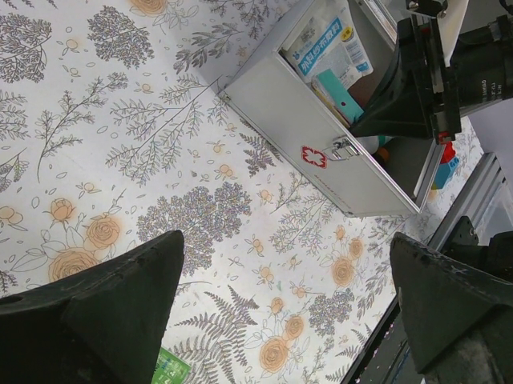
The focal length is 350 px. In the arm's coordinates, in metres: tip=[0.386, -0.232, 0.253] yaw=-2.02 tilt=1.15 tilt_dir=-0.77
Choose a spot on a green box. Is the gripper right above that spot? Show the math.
Green box: pixel (172, 370)
Where the gripper would land: (148, 248)
Error right in the picture ≈ 0.026 m
Error up in the picture ≈ -0.115 m
Picture right, in the arm's axes = (cos(yaw), sin(yaw)) = (cos(-2.02), sin(-2.02)) = (-0.434, -0.901)
Picture up, in the arm's axes = (-sin(yaw), cos(yaw)) = (0.901, -0.434)
Move = error right × picture right + error up × picture up = 0.026 × (-0.434, -0.901) + (-0.115) × (0.901, -0.434) = (-0.115, 0.026) m
Target = tip + move = (0.386, -0.232) + (-0.115, 0.026) = (0.271, -0.206) m
Distance to move = √((-0.115)² + 0.026²) = 0.118 m
Lined up (within 0.02 m)? 0.118 ≥ 0.02, so no
